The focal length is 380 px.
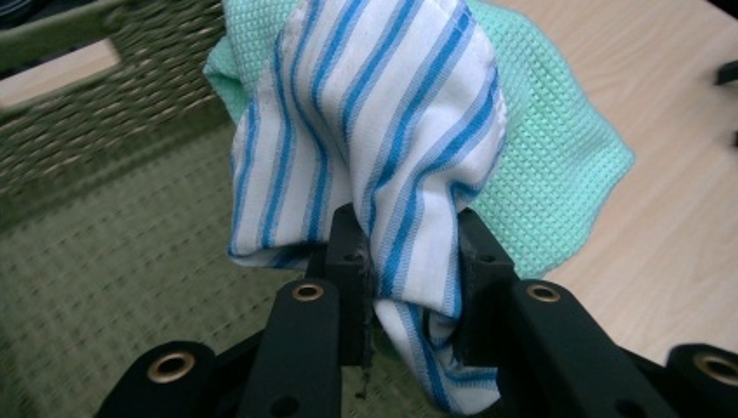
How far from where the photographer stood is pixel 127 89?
29.5 cm

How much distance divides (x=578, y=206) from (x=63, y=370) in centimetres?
31.9

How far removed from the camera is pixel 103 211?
29.9 centimetres

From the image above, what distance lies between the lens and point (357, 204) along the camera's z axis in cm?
8.7

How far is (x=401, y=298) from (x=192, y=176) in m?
0.286

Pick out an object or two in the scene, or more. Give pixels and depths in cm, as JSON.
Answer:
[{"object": "striped cloth", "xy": [366, 147], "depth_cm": 8.4}]

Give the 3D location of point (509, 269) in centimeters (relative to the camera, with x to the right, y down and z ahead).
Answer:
(2.9, 1.2, 7.7)

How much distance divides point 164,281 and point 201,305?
3.4 cm

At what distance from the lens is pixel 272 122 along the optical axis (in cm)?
10.2

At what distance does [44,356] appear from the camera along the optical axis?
0.828ft

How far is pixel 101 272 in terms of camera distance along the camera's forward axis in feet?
0.915

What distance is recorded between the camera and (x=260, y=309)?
27.7cm

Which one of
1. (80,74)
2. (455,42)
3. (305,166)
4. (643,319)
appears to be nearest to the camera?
(455,42)

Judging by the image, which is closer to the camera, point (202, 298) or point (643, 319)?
point (202, 298)

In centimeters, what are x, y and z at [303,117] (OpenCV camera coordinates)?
(-1.6, -2.3, 9.6)

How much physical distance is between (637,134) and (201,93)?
430 mm

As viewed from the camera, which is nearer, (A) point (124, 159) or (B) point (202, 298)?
(B) point (202, 298)

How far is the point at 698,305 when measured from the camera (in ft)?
1.016
